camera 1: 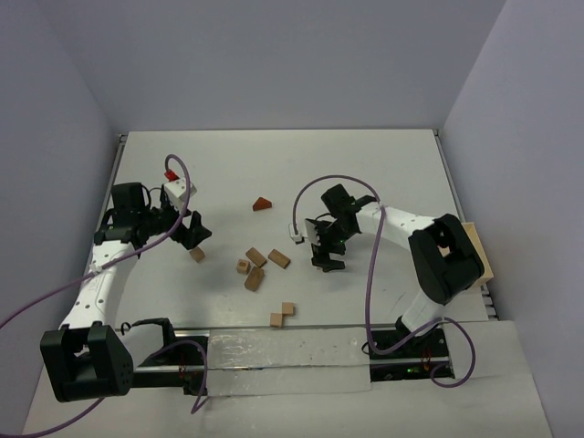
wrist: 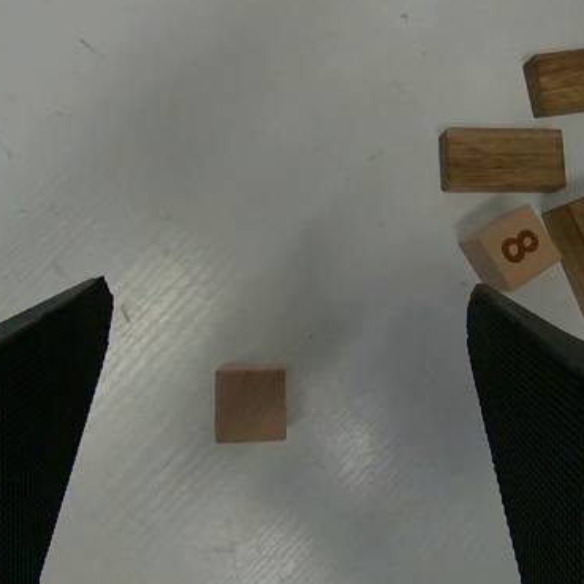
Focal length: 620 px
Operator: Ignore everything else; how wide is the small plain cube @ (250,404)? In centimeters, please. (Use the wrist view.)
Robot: 3.1 cm
